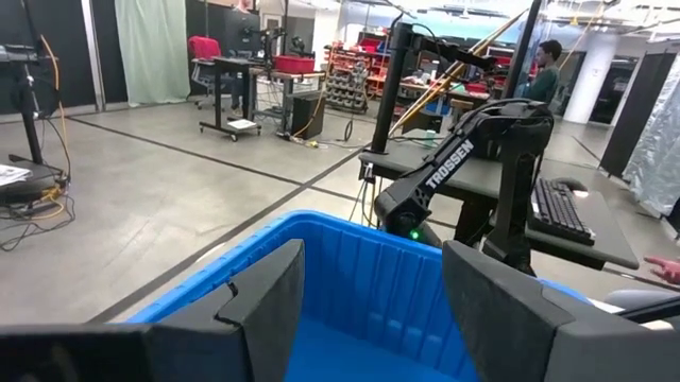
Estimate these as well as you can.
Tell me the distance from the viewpoint to the surface at (98, 178).
2.8 m
Give the depth of the surface at (157, 195) relative to the camera.
2.6 m
What's the depth of the surface at (35, 301) in this frame?
1.6 m
Depth-wise, how much farther is the surface at (123, 261) than the surface at (508, 288)?
1.8 m
